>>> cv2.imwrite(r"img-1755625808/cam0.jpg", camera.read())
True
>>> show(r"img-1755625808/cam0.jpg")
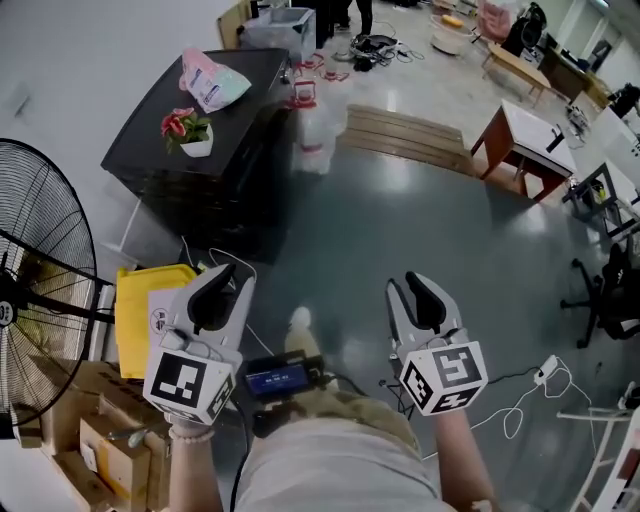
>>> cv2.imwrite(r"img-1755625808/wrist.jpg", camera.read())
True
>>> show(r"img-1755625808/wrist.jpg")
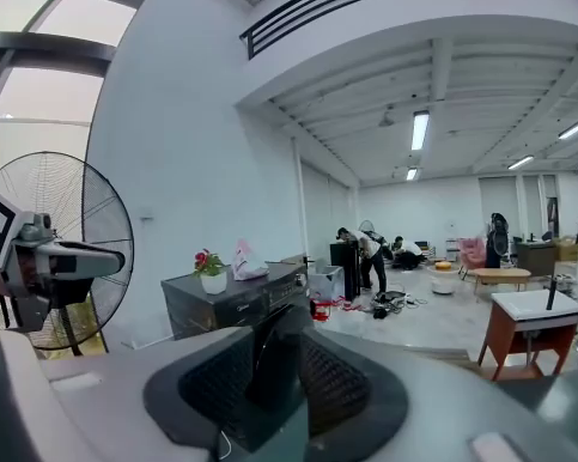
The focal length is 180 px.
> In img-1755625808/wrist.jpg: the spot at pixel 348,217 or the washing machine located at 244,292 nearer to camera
Looks like the washing machine located at 244,292.
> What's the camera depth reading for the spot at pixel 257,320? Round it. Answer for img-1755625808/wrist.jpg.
I'd estimate 0.6 metres.
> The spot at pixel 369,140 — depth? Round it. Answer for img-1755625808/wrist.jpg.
Looks like 3.1 metres.
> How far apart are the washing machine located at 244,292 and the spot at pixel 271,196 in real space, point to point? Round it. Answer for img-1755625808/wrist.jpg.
It comes to 1.6 metres.
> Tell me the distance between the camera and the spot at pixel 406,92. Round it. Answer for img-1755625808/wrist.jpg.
I'd estimate 1.7 metres.
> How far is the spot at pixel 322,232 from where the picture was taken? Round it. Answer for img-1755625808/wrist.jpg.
3.6 metres.
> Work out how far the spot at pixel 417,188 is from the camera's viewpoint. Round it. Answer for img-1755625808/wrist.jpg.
Approximately 4.9 metres.
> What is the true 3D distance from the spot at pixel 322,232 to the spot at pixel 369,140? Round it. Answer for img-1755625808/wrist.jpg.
About 2.0 metres apart.
